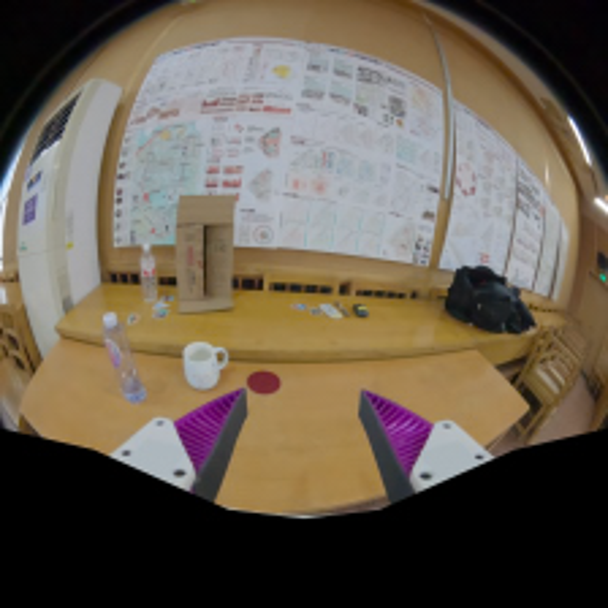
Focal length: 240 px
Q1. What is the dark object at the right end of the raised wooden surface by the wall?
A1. A black bag

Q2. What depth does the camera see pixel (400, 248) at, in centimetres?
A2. 112.0

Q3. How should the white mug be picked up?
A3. Keep it upright and grip the handle or sides gently

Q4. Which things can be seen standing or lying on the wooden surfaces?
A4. Bottles, a mug, a cardboard box, a red disc, a black bag and some small items

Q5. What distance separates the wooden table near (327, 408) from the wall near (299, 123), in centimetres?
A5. 106.6

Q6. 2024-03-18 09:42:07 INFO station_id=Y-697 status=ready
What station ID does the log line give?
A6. Y-697

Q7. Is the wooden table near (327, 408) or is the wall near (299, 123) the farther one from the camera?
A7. wall

